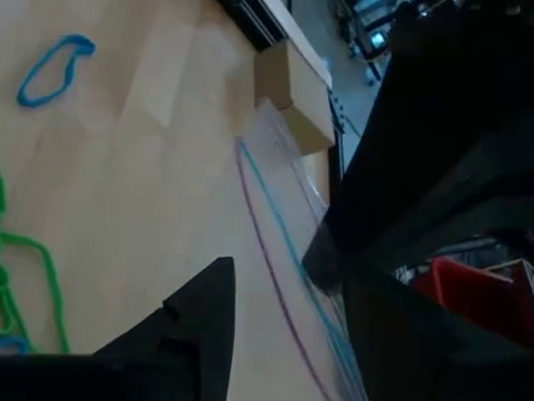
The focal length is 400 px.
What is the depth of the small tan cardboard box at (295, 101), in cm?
50.8
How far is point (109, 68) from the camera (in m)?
0.31
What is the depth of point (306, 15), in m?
3.43
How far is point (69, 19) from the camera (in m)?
0.29
